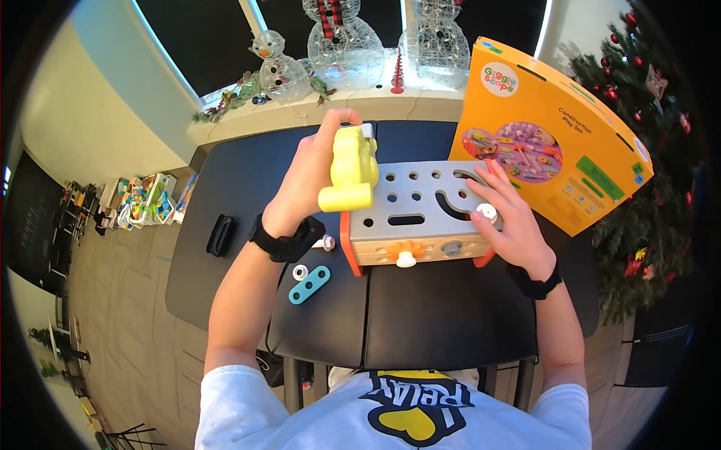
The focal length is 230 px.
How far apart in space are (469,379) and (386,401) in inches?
10.61

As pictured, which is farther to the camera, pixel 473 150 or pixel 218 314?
pixel 473 150

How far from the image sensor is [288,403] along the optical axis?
386mm

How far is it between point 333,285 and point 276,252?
0.708ft

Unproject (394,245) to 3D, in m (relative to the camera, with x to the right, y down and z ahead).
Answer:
(0.053, 0.036, 0.319)

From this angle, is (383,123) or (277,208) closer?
(277,208)

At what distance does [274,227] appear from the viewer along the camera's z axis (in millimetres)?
249

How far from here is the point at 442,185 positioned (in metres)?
0.324

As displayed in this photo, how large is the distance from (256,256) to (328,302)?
0.765ft

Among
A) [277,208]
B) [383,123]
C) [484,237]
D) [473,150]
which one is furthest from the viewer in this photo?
[383,123]

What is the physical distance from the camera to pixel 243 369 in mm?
223

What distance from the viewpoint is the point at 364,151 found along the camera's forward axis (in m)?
0.213

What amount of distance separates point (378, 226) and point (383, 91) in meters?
1.193

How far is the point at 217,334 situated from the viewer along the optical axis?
248 millimetres

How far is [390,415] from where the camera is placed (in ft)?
0.723

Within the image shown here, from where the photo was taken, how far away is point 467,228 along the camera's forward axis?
290 millimetres

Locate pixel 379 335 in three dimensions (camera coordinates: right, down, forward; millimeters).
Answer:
(41, 215, 390)

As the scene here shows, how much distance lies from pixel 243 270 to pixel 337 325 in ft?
0.822

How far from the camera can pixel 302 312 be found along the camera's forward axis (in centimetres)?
43.6

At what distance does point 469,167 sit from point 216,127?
69.14 inches

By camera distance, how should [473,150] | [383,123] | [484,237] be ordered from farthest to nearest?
[383,123] → [473,150] → [484,237]

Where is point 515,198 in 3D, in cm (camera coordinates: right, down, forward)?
(22.7, -3.1, 27.3)
